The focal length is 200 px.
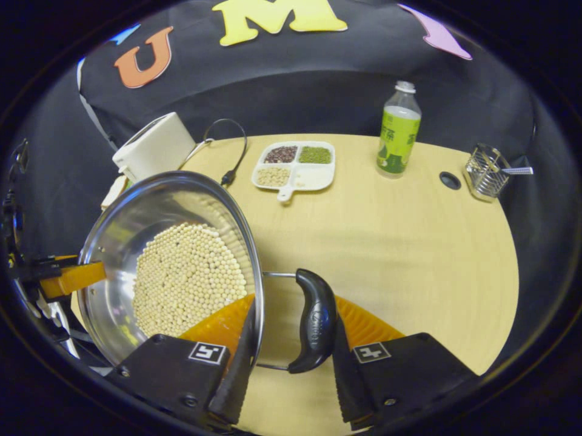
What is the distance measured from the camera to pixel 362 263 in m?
0.25

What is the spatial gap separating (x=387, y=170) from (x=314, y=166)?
0.463 feet

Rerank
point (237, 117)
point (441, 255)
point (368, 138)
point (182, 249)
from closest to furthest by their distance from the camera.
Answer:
point (182, 249) < point (441, 255) < point (368, 138) < point (237, 117)

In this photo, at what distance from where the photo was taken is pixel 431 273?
0.22 metres

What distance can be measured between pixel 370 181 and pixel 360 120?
0.30 m

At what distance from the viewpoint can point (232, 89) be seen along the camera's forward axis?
444 millimetres

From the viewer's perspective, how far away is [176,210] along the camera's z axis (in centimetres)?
20.5

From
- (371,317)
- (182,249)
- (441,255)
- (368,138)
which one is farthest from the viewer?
(368,138)

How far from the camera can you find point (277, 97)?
1.524 feet

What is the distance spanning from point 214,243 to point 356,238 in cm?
19.9

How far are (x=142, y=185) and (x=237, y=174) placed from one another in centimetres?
24.6

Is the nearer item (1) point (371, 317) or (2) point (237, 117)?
(1) point (371, 317)

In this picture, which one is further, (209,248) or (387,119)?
(387,119)

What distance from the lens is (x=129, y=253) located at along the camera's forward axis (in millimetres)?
199

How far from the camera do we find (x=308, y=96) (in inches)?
17.67

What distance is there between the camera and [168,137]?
0.40 m

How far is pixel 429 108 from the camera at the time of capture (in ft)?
1.21

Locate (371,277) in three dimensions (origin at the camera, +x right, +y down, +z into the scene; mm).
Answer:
(110, 92, 238)

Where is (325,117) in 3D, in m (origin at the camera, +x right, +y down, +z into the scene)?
(0.103, -0.341, 0.501)

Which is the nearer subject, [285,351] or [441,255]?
[285,351]

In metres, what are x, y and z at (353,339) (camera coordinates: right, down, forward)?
(0.032, 0.069, 0.076)

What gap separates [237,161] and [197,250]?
303mm

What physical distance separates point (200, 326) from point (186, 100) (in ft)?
2.33
